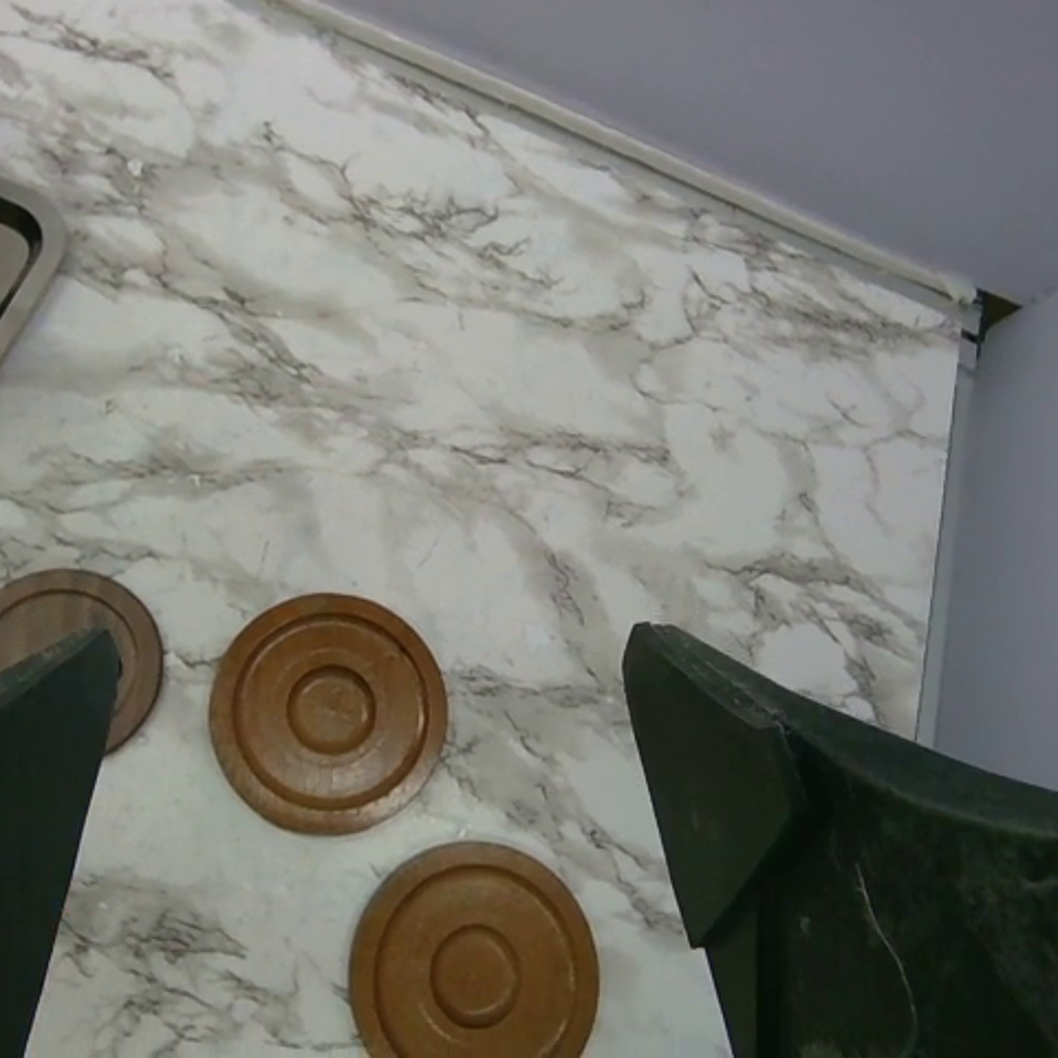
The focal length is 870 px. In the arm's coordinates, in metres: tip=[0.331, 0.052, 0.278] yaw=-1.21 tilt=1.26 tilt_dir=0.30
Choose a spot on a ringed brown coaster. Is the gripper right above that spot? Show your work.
Ringed brown coaster: at (329, 715)
Going straight down, the gripper lands at: (282, 785)
Error right in the image ≈ 0.021 m
Error up in the image ≈ 0.032 m
Image right, in the arm's axes = (cos(yaw), sin(yaw)) = (cos(-1.21), sin(-1.21)) = (0.353, -0.936)
Image up, in the arm's axes = (-sin(yaw), cos(yaw)) = (0.936, 0.353)
Move = error right * image right + error up * image up = 0.021 * (0.353, -0.936) + 0.032 * (0.936, 0.353) = (0.037, -0.008) m
New position = tip + move = (0.331, 0.052) + (0.037, -0.008) = (0.368, 0.044) m
Distance to move = sqrt(0.037^2 + (-0.008)^2) = 0.038 m
Lined up (within 0.02 m)? 0.038 >= 0.02, so no
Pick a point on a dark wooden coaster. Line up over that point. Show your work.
Dark wooden coaster: at (56, 605)
Going straight down, the gripper lands at: (282, 785)
Error right in the image ≈ -0.105 m
Error up in the image ≈ 0.079 m
Image right, in the arm's axes = (cos(yaw), sin(yaw)) = (cos(-1.21), sin(-1.21)) = (0.353, -0.936)
Image up, in the arm's axes = (-sin(yaw), cos(yaw)) = (0.936, 0.353)
Move = error right * image right + error up * image up = -0.105 * (0.353, -0.936) + 0.079 * (0.936, 0.353) = (0.037, 0.126) m
New position = tip + move = (0.331, 0.052) + (0.037, 0.126) = (0.368, 0.178) m
Distance to move = sqrt(0.037^2 + 0.126^2) = 0.131 m
Lined up before the move (within 0.02 m)? 0.131 >= 0.02, so no
